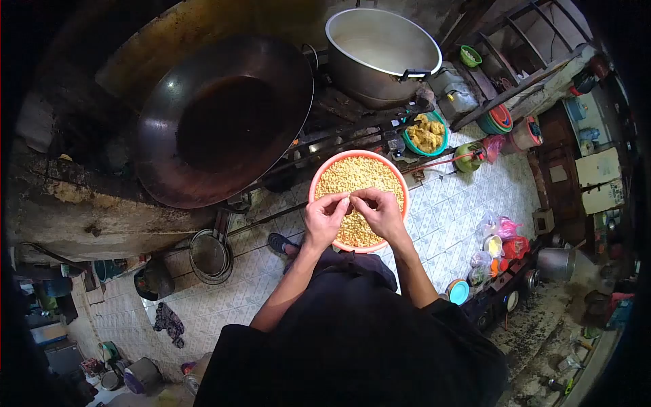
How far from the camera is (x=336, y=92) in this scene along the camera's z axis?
85.2cm

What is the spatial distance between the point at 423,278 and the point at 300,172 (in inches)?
51.04

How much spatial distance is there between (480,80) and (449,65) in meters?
0.325

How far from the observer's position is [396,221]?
372 millimetres

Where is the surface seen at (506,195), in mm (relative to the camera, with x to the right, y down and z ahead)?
(1961, -132, 1638)

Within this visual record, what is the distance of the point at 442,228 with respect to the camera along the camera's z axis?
5.233ft

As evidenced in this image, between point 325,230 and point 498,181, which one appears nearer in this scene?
point 325,230

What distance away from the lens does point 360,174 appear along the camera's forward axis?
77.0 centimetres

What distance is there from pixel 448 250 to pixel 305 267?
5.356 feet

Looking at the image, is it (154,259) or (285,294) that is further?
(154,259)

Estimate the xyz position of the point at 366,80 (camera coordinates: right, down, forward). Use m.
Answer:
(0.182, -0.574, 0.809)

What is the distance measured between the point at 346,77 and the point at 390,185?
0.533 meters

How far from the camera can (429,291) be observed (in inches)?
14.85

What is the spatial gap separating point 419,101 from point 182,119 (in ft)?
4.068

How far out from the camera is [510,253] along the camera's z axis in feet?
4.620

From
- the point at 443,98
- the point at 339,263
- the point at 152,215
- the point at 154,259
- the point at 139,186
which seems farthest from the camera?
the point at 443,98

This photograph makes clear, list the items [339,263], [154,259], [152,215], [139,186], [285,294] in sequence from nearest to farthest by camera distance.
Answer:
[285,294] → [339,263] → [139,186] → [152,215] → [154,259]

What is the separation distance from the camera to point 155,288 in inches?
45.59

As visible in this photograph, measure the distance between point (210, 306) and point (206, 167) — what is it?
1.229 m

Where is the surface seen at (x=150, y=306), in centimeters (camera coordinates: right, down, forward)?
(-173.9, 97.8, 134.4)

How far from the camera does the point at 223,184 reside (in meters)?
0.739

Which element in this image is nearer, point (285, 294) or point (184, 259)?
point (285, 294)

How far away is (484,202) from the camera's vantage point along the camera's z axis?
1623mm
